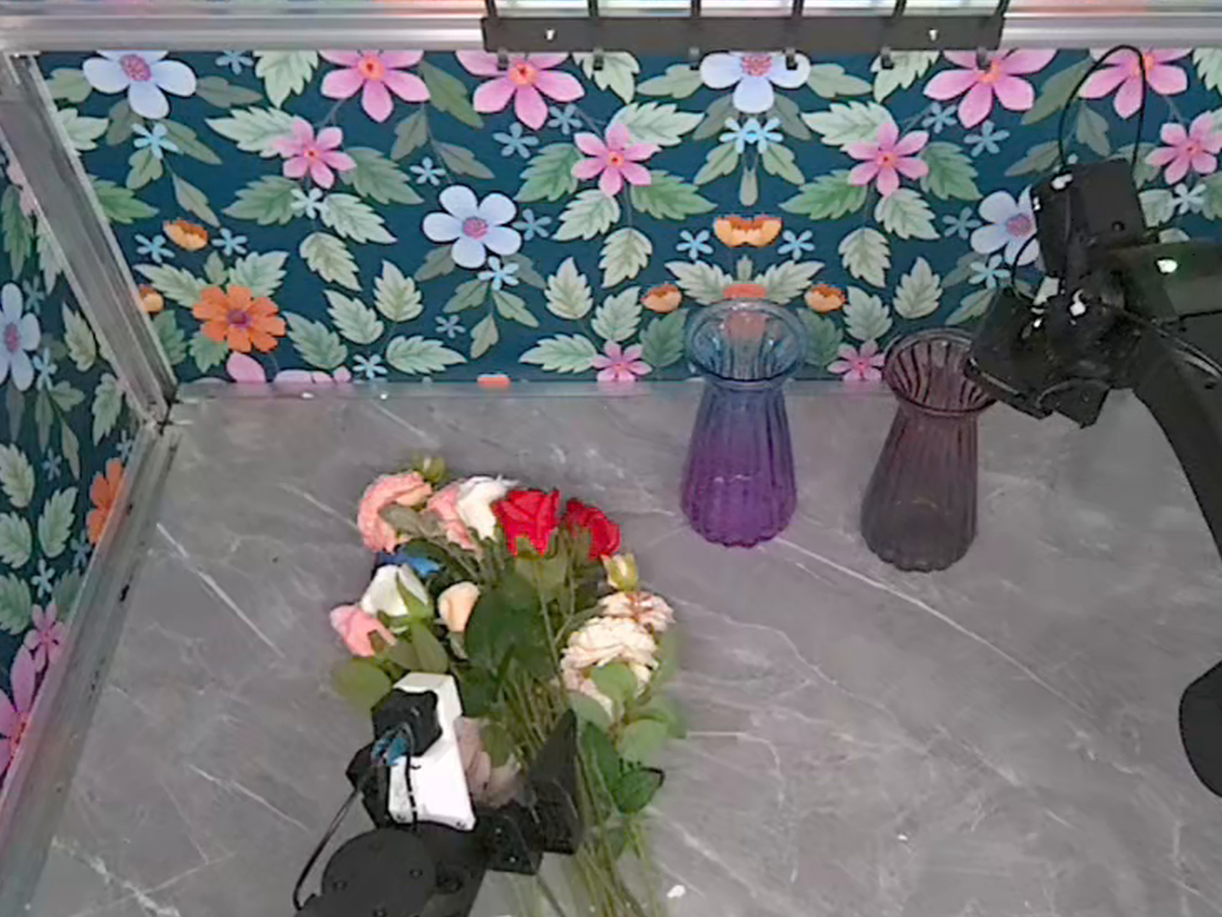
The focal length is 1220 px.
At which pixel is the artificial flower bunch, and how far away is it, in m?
(516, 610), 0.967 m
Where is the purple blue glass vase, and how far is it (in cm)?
(738, 426), 97.0 cm
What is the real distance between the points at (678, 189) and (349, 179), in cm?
28.9
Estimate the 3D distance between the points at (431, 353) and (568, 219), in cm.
21.5
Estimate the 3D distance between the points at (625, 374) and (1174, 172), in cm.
54.5
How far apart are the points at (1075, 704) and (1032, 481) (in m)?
0.235
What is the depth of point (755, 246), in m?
1.128
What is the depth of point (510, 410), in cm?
121.7
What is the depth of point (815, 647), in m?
1.040
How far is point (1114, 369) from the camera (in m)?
0.704
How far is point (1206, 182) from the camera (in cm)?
108.1
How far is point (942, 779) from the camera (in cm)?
96.4
